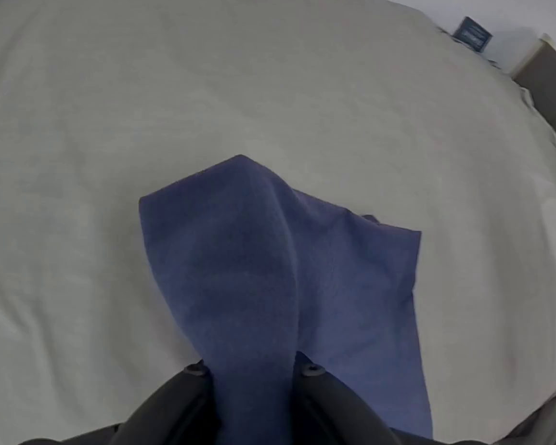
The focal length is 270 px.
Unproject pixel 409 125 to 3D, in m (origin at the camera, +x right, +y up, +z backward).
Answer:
(0.185, 0.136, -0.342)

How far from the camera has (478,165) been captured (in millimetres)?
372

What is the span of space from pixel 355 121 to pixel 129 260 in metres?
0.282

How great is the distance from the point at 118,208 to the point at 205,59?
21.2 cm

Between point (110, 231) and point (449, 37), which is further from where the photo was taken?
point (449, 37)

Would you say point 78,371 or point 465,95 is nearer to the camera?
point 78,371

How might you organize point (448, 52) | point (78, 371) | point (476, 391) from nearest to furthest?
point (78, 371) < point (476, 391) < point (448, 52)

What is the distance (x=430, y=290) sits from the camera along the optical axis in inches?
9.70

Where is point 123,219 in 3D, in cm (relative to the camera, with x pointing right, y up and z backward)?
(-12.0, 0.3, -19.0)

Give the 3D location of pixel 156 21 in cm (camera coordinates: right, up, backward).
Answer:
(-16.9, 29.4, -30.0)

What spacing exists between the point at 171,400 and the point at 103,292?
13.3 centimetres

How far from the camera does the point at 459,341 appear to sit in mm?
235

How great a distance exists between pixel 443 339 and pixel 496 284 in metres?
0.144

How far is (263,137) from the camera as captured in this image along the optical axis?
25.7 cm

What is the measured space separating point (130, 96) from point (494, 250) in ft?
1.615

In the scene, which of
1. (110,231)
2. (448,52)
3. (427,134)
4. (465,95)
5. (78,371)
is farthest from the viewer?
(448,52)

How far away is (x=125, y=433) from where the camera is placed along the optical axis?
49mm

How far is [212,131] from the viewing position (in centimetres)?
24.4

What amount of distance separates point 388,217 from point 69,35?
48.2cm

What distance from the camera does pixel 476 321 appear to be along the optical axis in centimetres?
25.2

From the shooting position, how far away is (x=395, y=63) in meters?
0.424

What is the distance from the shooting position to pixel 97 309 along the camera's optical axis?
0.524 ft

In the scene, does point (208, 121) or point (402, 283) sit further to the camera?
point (208, 121)
